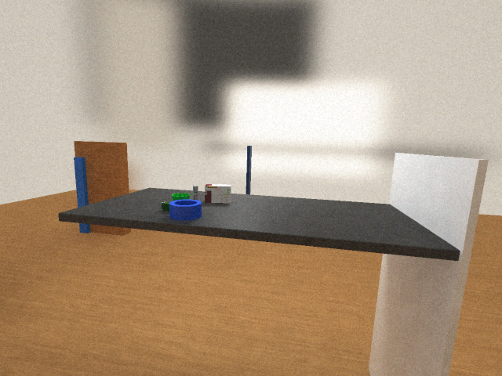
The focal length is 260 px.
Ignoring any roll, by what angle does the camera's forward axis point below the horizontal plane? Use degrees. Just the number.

10

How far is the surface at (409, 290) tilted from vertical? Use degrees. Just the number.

0

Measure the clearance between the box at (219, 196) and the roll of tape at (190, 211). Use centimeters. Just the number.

15.9

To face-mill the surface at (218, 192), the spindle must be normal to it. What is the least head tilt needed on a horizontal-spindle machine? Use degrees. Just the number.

0

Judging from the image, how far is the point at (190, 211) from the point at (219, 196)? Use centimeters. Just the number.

26.8

